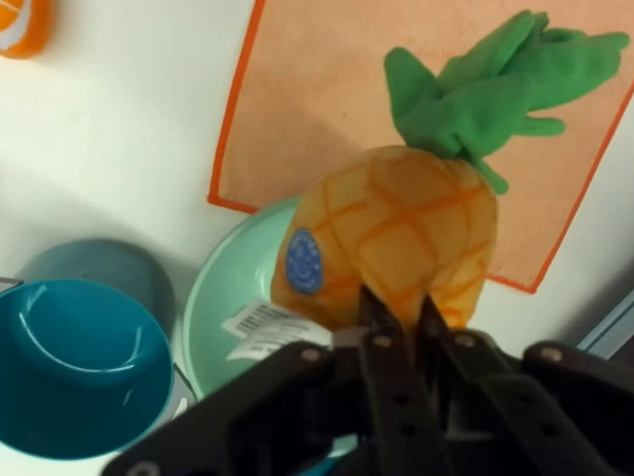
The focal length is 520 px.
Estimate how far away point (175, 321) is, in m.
0.35
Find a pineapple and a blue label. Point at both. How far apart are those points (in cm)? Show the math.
Pineapple: pixel (399, 229), depth ≈ 15.5 cm
Blue label: pixel (303, 261), depth ≈ 17.3 cm
Gap in the image plane ≈ 3.0 cm
Depth gap = 17.3 − 15.5 = 1.8 cm
Distance = √(gap in the image plane² + depth gap²) = √(3.0² + 1.8²) = 3.5 cm
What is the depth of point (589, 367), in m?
0.11
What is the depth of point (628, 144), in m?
0.39
